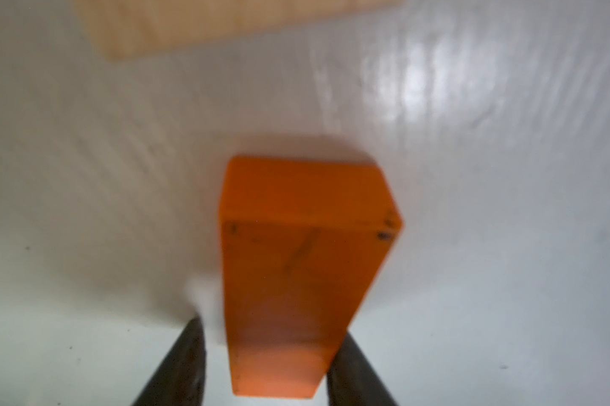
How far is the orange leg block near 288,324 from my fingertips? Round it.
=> 4 cm
